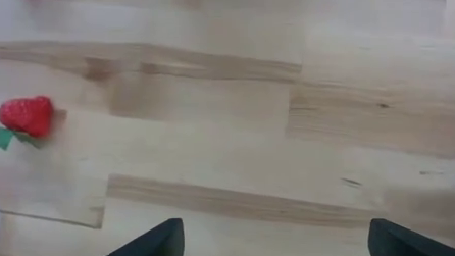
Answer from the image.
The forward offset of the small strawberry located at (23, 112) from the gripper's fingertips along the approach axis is 0.144 metres.
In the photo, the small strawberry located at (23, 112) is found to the left of the gripper.
